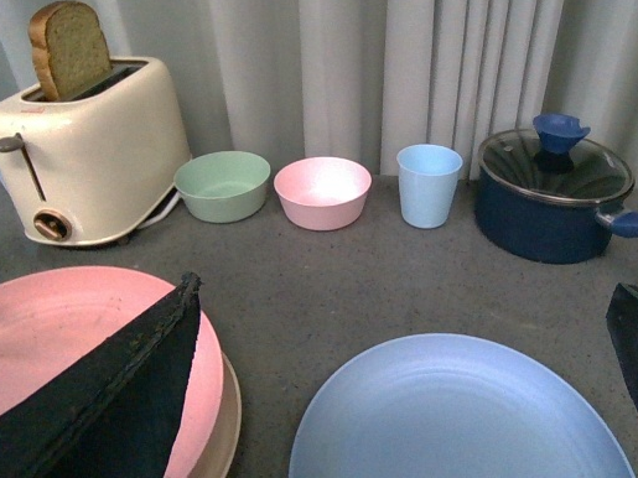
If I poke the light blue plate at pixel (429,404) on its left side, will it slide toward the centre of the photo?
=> no
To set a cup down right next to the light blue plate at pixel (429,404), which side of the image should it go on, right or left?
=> right
